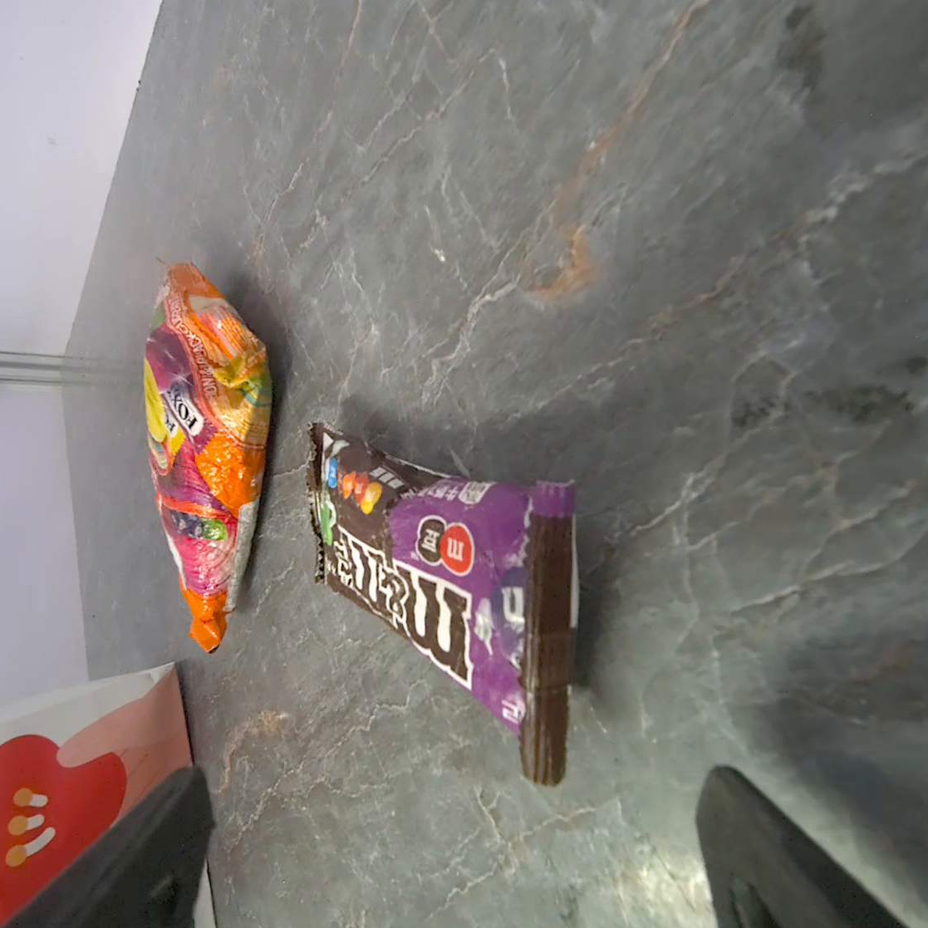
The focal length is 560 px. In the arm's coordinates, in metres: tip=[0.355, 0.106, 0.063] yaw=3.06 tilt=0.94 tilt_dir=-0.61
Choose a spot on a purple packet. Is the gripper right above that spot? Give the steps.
Purple packet: at (448, 577)
Spot straight below the gripper: (571, 732)
Offset right in the image ≈ -0.030 m
Offset up in the image ≈ 0.027 m
Image right, in the arm's axes = (cos(yaw), sin(yaw)) = (cos(3.06), sin(3.06)) = (-0.997, 0.082)
Image up, in the arm's axes = (-sin(yaw), cos(yaw)) = (-0.082, -0.997)
Move = offset right × image right + offset up × image up = -0.030 × (-0.997, 0.082) + 0.027 × (-0.082, -0.997) = (0.028, -0.029) m
New position = tip + move = (0.355, 0.106) + (0.028, -0.029) = (0.383, 0.077) m
Distance to move = √(0.028² + (-0.029)²) = 0.040 m
Lined up (within 0.02 m)? 0.040 ≥ 0.02, so no
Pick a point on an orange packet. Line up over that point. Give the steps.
Orange packet: at (213, 449)
Spot straight below the gripper: (571, 732)
Offset right in the image ≈ -0.171 m
Offset up in the image ≈ 0.056 m
Image right, in the arm's axes = (cos(yaw), sin(yaw)) = (cos(3.06), sin(3.06)) = (-0.997, 0.082)
Image up, in the arm's axes = (-sin(yaw), cos(yaw)) = (-0.082, -0.997)
Move = offset right × image right + offset up × image up = -0.171 × (-0.997, 0.082) + 0.056 × (-0.082, -0.997) = (0.166, -0.070) m
New position = tip + move = (0.355, 0.106) + (0.166, -0.070) = (0.521, 0.036) m
Distance to move = √(0.166² + (-0.070)²) = 0.180 m
Lined up already (within 0.02 m)? 0.180 ≥ 0.02, so no
